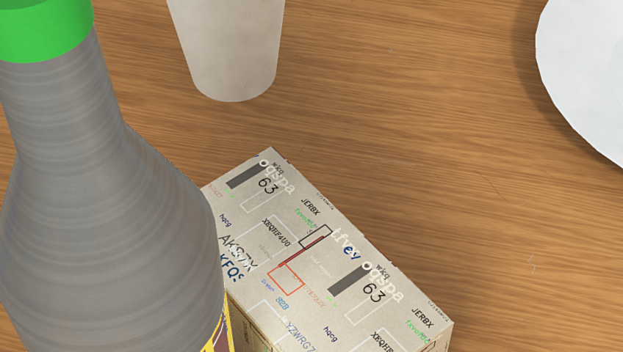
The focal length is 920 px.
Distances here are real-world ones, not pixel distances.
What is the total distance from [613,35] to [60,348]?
474 millimetres

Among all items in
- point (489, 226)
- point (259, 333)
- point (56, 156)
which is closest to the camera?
point (56, 156)

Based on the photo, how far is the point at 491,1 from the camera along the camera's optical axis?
2.199 ft

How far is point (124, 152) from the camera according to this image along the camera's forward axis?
0.887 ft

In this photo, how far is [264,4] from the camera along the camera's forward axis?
0.542 meters

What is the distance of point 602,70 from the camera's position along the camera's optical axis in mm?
617

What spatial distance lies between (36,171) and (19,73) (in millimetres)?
39

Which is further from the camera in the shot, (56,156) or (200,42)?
(200,42)

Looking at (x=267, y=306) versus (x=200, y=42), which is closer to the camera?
(x=267, y=306)

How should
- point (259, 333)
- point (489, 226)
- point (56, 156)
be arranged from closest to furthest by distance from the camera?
point (56, 156), point (259, 333), point (489, 226)

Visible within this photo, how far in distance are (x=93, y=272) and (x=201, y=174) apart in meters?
0.295

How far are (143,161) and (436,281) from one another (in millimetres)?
278

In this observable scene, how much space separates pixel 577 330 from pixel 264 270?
18.4cm

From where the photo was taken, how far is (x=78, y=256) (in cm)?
27.4

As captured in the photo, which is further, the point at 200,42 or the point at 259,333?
the point at 200,42

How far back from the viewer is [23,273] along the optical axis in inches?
11.14

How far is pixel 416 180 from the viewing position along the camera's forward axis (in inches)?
22.29

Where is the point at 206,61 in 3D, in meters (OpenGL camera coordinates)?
(-0.066, 0.072, -0.576)

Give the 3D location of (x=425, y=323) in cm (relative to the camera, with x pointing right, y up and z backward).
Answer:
(5.1, -6.6, -41.2)

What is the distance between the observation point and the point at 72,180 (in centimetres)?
26.1

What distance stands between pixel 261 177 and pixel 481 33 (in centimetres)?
25.5

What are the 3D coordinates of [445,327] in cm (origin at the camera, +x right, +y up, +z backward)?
(6.0, -6.7, -41.1)

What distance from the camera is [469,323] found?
503 millimetres
